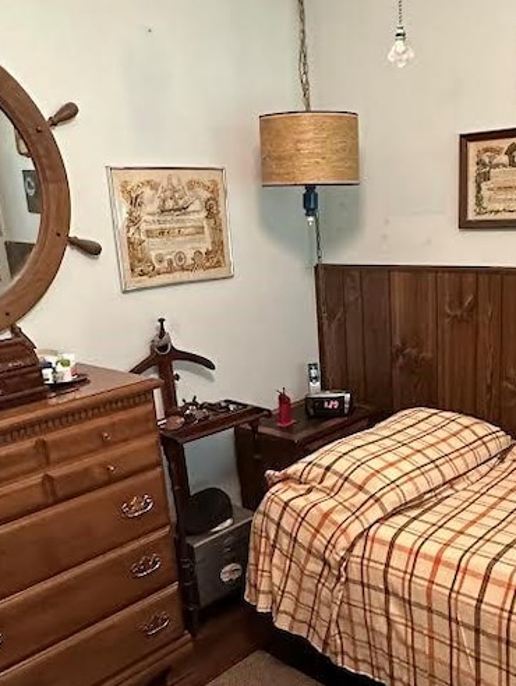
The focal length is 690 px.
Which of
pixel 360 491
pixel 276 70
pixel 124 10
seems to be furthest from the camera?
pixel 276 70

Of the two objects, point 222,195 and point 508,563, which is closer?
point 508,563

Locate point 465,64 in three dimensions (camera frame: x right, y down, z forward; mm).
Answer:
(748, -988, 2573)

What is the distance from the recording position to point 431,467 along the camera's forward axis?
2.16m

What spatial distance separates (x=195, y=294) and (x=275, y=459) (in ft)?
2.35

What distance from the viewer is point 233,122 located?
9.34ft

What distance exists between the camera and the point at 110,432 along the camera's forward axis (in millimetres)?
1954

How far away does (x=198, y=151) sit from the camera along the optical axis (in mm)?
2738

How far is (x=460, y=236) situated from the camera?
2672 mm

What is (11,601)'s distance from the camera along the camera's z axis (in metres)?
1.75

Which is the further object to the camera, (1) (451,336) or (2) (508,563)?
(1) (451,336)

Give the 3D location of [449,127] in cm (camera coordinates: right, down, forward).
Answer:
(72, -79, 265)

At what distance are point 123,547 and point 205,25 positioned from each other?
192 cm

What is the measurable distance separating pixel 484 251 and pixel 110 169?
1.38 meters

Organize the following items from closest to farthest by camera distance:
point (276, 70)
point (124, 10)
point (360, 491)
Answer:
1. point (360, 491)
2. point (124, 10)
3. point (276, 70)

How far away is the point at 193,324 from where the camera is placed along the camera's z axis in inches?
109

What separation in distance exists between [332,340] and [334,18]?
4.35 feet

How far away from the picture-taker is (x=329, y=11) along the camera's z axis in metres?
2.99

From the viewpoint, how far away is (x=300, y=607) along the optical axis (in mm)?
2057

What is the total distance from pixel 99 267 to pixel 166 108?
640 mm

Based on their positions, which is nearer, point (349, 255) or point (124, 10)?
point (124, 10)

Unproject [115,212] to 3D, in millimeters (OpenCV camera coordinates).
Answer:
(-489, -440, 2493)

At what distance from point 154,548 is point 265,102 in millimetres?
1876
